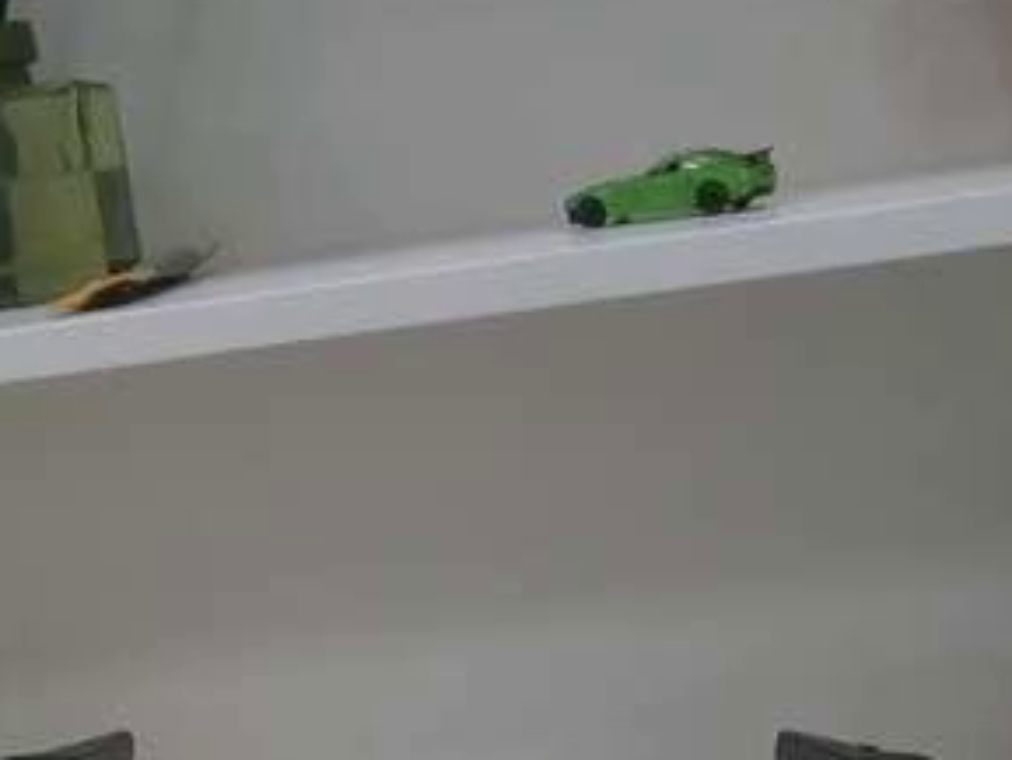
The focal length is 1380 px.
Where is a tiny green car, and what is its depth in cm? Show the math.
Location: (712, 180)
Edges: (573, 198), (775, 175)
Apparent size = sqrt((775 - 573)^2 + (198 - 175)^2) = 203 px
True size: about 7.8 cm
Distance = focal length * true size / apparent size = 1380 * 7.8 / 203 = 53.0 cm
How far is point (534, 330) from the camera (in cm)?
70.0
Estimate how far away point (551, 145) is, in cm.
68.2
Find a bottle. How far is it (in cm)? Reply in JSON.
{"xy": [12, 180], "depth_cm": 57.4}
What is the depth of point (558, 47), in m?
0.673
